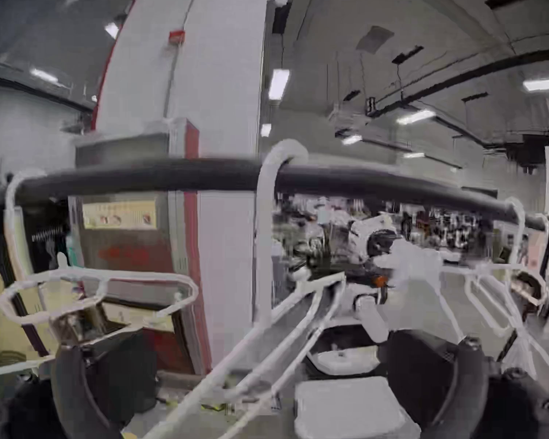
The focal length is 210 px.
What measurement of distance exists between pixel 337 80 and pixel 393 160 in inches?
109.56

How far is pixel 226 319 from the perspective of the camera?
3.698 ft

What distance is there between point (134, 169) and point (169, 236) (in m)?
0.803

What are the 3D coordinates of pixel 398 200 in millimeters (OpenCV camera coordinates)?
(84, -14, 124)

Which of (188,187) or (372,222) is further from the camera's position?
(372,222)

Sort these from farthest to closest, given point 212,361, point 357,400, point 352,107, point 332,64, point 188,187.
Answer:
point 352,107, point 332,64, point 212,361, point 357,400, point 188,187

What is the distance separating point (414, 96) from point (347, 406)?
200.28 inches

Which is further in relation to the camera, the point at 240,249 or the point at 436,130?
the point at 436,130

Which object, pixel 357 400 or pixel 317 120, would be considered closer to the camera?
pixel 357 400

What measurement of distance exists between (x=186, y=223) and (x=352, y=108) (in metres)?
5.430

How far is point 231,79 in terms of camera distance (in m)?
0.932

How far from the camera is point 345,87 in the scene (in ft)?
14.671

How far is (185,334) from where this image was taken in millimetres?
910

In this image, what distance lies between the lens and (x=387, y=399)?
29.77 inches

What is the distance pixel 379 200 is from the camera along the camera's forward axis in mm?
124

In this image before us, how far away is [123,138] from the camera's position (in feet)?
2.368

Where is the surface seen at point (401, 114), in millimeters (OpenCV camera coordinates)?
(3142, -2661, 4143)

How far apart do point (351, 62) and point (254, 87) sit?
457.2 cm

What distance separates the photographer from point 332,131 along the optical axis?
5.221 metres

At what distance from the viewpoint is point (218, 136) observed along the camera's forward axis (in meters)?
0.976

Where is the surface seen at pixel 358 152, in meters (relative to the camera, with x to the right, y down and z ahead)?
(2.333, -1.902, 5.331)

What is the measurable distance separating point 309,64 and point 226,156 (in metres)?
4.703

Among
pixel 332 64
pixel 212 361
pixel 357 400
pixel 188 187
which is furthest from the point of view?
pixel 332 64
